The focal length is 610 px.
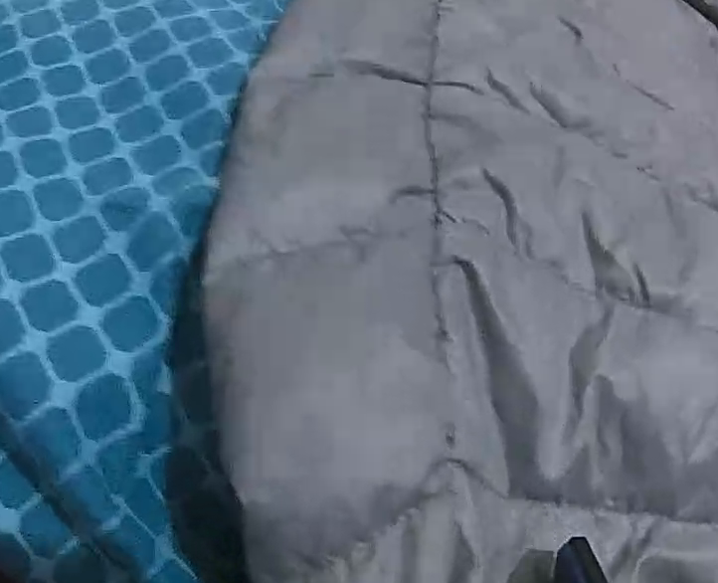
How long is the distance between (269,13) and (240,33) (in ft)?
0.051

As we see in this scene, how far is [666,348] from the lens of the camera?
0.416ft

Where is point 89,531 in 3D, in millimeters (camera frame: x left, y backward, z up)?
(48, -93, -39)

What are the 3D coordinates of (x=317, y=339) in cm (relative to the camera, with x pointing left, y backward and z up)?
(0.7, -10.2, -0.8)

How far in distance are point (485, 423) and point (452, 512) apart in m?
0.020

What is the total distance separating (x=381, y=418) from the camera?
9.8cm

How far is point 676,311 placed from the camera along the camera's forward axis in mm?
138

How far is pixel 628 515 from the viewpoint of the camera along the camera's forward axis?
11.9 cm

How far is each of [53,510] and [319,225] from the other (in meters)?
0.071

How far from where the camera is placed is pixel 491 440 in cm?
11.1

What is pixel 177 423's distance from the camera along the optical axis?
0.344 ft

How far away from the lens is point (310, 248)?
0.111 meters

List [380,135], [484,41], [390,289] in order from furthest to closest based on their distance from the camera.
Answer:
[484,41], [380,135], [390,289]

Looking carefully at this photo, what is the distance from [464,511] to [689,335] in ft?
0.249

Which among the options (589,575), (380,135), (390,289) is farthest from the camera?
(380,135)

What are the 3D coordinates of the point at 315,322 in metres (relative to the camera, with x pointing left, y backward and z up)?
(0.007, -0.103, -0.005)

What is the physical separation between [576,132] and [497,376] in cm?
8.4

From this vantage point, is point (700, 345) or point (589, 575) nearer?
point (589, 575)

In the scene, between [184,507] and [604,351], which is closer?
[184,507]

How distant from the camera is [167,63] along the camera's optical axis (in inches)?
5.47

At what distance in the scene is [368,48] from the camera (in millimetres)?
147

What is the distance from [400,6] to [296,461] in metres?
0.130

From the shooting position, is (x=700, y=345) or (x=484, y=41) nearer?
(x=700, y=345)
